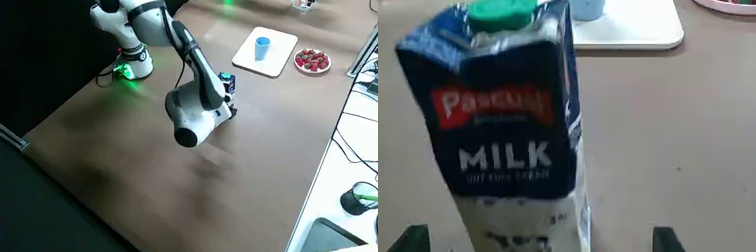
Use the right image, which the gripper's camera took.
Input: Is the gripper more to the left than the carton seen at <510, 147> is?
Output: No.
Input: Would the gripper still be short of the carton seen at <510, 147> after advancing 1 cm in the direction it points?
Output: Yes.
